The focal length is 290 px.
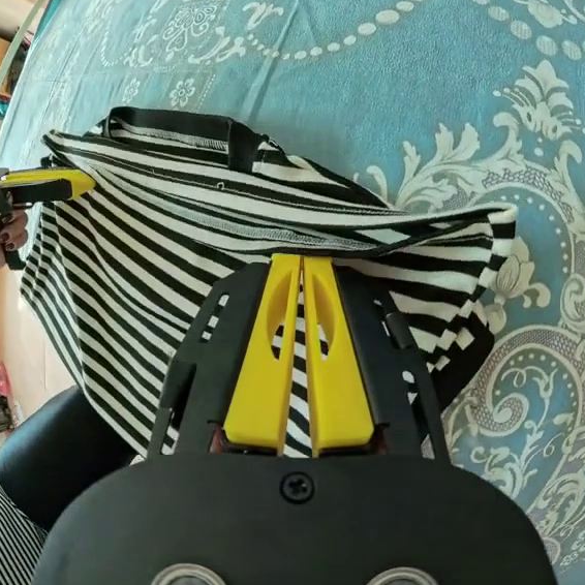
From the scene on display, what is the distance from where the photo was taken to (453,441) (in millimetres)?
154

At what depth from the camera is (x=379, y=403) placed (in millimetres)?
68

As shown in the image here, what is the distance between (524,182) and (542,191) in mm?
12

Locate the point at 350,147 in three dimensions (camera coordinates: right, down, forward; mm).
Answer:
(37, -92, 167)

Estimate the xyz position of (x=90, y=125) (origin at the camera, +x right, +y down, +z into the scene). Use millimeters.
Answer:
(-278, -218, 294)

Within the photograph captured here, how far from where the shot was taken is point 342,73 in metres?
0.165

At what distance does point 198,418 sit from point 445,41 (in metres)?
0.245

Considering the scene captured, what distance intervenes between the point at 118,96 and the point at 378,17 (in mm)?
311

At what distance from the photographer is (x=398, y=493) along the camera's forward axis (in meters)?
0.046

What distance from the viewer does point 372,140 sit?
161 mm

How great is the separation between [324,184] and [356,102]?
0.065 metres

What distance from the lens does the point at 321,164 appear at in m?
0.175

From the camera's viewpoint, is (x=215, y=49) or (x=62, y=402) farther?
(x=62, y=402)

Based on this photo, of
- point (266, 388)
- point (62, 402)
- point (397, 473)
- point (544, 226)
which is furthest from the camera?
point (62, 402)

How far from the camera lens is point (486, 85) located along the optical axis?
12.8 cm

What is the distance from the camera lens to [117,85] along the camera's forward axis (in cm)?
27.1

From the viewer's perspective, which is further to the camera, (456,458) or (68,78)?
(68,78)

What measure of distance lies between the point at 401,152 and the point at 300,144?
0.225 feet

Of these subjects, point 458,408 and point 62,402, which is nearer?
point 458,408

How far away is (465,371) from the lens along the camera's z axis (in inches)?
5.30

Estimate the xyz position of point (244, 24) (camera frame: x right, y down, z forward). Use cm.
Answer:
(-4.6, -24.7, 19.4)

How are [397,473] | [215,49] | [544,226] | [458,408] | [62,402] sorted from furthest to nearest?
1. [62,402]
2. [215,49]
3. [458,408]
4. [544,226]
5. [397,473]

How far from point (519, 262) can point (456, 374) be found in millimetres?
73
